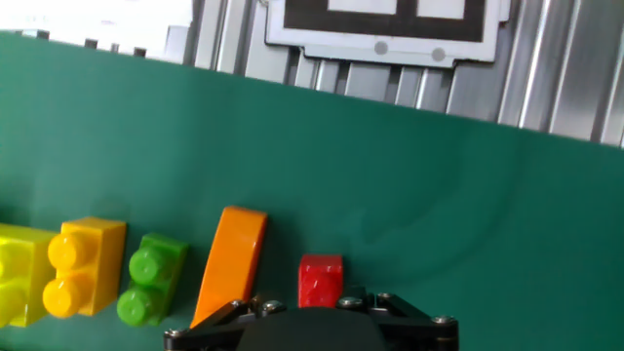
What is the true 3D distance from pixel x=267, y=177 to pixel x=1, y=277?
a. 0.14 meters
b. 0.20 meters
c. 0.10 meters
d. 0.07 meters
b. 0.20 meters
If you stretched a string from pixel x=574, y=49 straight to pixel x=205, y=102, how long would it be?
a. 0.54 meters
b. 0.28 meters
b. 0.28 meters
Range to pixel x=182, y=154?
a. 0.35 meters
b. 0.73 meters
a. 0.35 meters
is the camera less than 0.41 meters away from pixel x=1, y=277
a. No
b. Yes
b. Yes
